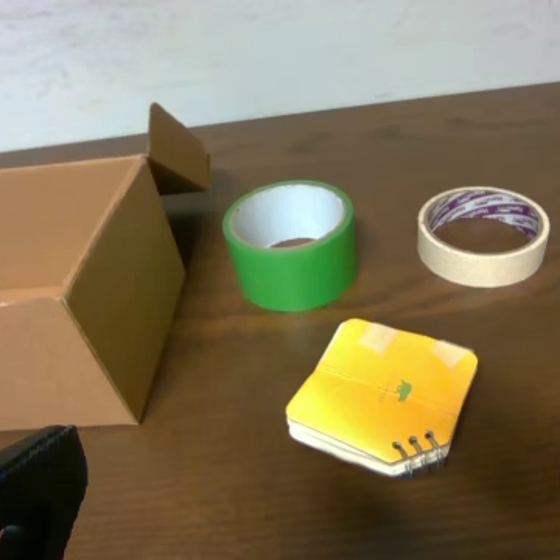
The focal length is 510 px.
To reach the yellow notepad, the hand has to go right.
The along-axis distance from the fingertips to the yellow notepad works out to 137 millimetres.
